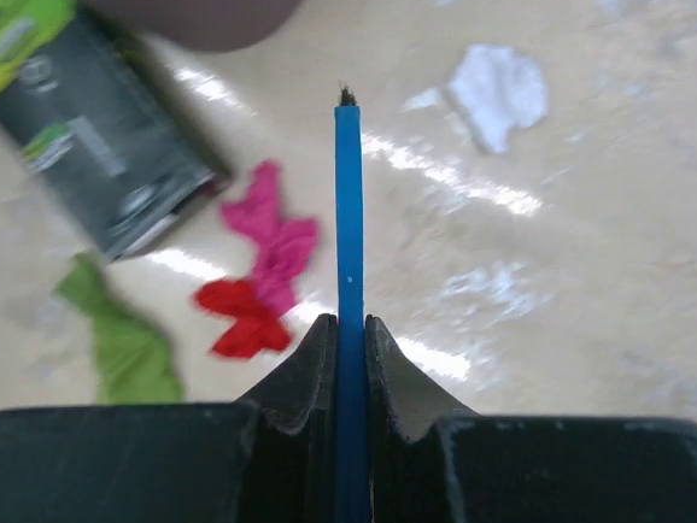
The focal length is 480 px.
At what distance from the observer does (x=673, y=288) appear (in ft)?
1.11

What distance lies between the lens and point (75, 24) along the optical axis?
303 mm

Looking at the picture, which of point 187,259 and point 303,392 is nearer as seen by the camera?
point 303,392

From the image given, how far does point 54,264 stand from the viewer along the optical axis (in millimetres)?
389

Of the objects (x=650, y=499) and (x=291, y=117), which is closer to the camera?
(x=650, y=499)

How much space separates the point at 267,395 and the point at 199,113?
0.32 m

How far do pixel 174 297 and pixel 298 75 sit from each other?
0.646 feet

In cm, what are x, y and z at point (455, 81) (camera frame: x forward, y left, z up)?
(33.1, -7.5, 12.6)

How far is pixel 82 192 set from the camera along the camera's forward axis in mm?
321

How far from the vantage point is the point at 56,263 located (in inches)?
15.31

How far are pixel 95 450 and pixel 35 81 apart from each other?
0.36 m

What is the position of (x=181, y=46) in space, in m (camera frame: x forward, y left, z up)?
(0.339, 0.119, 0.153)

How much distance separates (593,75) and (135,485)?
0.37 m

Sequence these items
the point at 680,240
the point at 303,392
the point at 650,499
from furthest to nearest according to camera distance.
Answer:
the point at 680,240
the point at 303,392
the point at 650,499

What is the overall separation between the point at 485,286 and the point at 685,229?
146 millimetres

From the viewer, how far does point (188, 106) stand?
13.98 inches

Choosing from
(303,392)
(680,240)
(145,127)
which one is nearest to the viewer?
(303,392)

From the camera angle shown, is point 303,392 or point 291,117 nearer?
point 303,392

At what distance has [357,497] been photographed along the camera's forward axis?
0.10 m

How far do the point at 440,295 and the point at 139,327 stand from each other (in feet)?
0.78

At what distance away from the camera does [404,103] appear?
1.110ft

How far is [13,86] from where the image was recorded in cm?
31.4

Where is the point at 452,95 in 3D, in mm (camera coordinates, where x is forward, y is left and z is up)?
(334, -74, 117)
